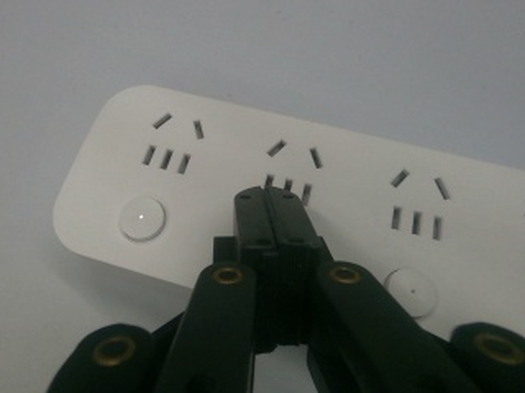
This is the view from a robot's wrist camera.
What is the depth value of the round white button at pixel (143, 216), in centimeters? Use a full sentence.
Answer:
Relative to the camera, the round white button at pixel (143, 216) sits at a depth of 11.3 cm.
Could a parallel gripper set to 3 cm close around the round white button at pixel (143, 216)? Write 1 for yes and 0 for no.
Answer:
1
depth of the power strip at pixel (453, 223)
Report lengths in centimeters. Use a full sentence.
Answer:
The power strip at pixel (453, 223) sits 11.1 cm from the camera.
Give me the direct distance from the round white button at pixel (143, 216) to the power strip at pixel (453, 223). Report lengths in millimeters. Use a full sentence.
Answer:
The 3D distance between the round white button at pixel (143, 216) and the power strip at pixel (453, 223) comes to 97 mm.
